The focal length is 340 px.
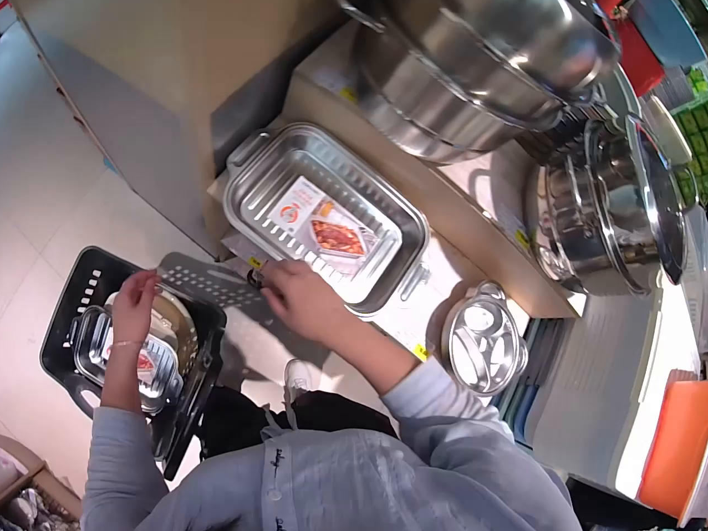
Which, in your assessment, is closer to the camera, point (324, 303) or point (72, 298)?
point (324, 303)

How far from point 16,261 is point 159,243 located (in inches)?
28.27

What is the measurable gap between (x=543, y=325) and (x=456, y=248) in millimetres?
324

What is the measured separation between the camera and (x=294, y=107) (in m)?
0.55

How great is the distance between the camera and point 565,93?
1.016 feet

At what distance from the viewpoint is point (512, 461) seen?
0.24 m

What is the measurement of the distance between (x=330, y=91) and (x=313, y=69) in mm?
45

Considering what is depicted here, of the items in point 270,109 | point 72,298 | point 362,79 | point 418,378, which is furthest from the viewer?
point 72,298

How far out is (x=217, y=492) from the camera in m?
0.24

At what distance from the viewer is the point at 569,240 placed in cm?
56.3

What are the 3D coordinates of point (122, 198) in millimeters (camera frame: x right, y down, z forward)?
(-867, -274, 1074)

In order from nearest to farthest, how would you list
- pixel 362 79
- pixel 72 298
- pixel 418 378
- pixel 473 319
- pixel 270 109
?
pixel 418 378 → pixel 362 79 → pixel 270 109 → pixel 473 319 → pixel 72 298

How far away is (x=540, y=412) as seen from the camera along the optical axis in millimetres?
592

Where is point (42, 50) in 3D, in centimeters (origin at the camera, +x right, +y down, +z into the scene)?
(-58.2, -45.9, 35.8)

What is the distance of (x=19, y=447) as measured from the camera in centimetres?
81.5

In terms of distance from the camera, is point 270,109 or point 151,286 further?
point 270,109

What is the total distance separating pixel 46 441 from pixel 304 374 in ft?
3.96

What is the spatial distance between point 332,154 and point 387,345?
0.37m

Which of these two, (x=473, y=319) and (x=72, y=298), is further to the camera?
(x=72, y=298)

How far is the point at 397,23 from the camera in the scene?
295 mm

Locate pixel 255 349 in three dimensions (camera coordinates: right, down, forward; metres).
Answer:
(-0.380, 0.330, 1.273)

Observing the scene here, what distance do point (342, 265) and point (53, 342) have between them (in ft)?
2.80

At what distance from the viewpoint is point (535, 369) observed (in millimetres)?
684
